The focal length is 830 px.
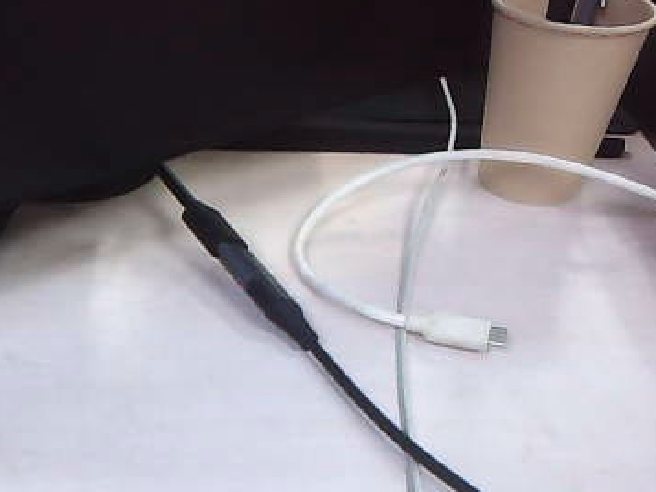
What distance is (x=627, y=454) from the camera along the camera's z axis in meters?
0.29

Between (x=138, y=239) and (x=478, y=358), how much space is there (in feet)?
0.53

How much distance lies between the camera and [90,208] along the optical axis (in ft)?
1.31

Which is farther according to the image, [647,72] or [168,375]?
[647,72]

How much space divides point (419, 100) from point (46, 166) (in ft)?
0.83

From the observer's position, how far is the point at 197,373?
0.30 m

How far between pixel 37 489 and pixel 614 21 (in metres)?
0.34

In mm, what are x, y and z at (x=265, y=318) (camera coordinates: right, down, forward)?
(-25, 29, 337)

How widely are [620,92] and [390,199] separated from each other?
118 mm

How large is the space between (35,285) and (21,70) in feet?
0.31

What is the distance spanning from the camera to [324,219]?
0.41 metres

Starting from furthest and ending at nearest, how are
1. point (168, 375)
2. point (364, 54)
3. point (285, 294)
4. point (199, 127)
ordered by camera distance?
1. point (364, 54)
2. point (199, 127)
3. point (285, 294)
4. point (168, 375)

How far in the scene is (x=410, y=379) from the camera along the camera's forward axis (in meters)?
0.31

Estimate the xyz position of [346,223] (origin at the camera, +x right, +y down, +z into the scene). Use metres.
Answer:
(0.009, -0.011, 0.406)

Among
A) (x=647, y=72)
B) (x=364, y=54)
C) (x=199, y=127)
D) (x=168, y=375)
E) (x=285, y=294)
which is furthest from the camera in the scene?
(x=647, y=72)

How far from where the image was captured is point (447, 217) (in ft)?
1.37

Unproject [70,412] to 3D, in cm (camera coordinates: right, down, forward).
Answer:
(-9.0, 5.8, 28.4)

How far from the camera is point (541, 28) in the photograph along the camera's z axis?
15.15 inches

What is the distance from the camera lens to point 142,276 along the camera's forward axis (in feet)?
1.17

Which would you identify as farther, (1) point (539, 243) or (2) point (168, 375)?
(1) point (539, 243)

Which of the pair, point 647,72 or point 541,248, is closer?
point 541,248

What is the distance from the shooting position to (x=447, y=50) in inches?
17.07

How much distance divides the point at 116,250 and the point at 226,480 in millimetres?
144
